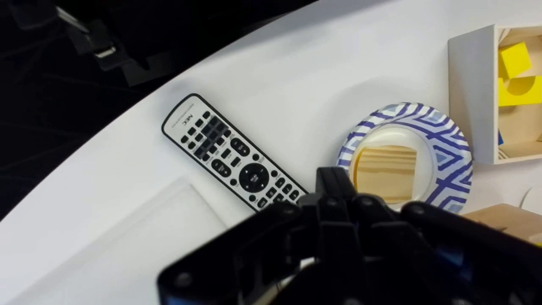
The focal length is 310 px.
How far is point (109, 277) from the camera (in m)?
0.32
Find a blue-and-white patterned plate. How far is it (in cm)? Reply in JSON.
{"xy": [415, 117], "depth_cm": 31.8}
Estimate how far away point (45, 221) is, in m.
0.30
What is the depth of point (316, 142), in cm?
33.7
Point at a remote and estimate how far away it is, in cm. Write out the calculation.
Position in the image: (196, 127)
Opposite edges: (216, 177), (249, 140)
Span in pixels = sqrt((249 - 216)^2 + (177 - 140)^2) = 50 px
True span ≈ 4.9 cm
Distance from the camera = focal length * true span / span in pixels = 310 * 4.9 / 50 = 30.4 cm
